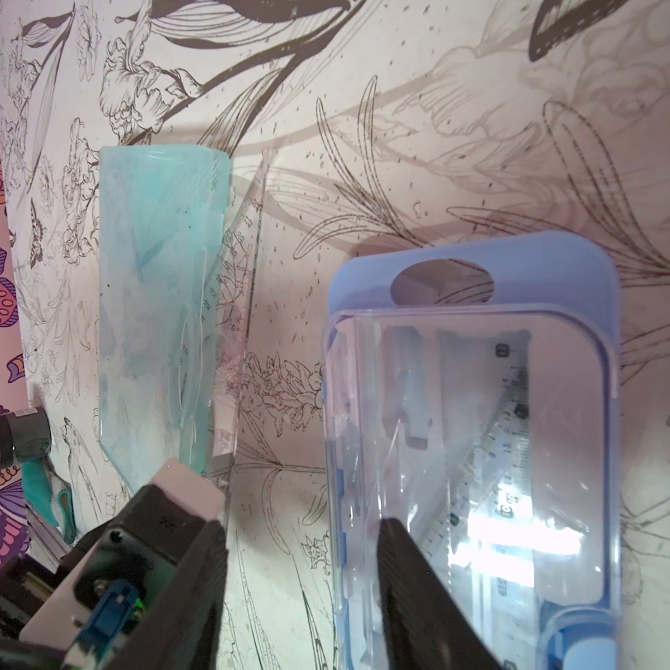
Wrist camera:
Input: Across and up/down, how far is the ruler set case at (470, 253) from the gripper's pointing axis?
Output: right: 5.8 cm and up: 5.1 cm
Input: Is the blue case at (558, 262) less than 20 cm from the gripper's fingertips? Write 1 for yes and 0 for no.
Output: 1
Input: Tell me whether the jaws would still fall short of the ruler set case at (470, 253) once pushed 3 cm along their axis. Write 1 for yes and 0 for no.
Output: 1
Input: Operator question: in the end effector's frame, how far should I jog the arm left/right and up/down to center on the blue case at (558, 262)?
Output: right: 7.8 cm and up: 5.3 cm
